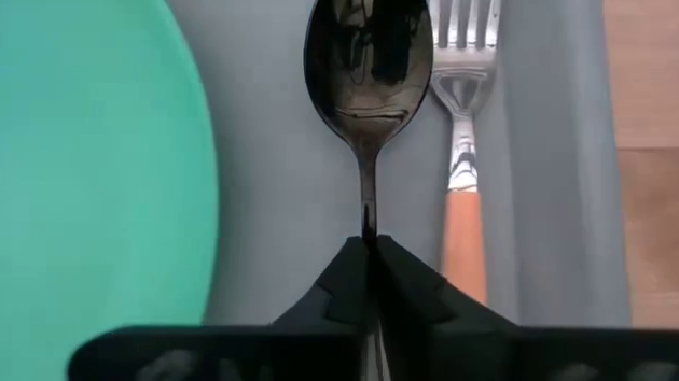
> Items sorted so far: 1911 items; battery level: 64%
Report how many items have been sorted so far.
1911 items
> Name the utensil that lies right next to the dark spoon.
A fork with an orange handle lies next to the dark spoon.
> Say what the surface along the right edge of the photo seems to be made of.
The surface along the right edge seems to be made of wood.
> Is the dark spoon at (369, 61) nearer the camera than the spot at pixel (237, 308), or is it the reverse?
the dark spoon at (369, 61)
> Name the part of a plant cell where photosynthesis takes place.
Photosynthesis takes place in the chloroplasts.
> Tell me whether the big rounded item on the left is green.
Yes, the big rounded item on the left is green.
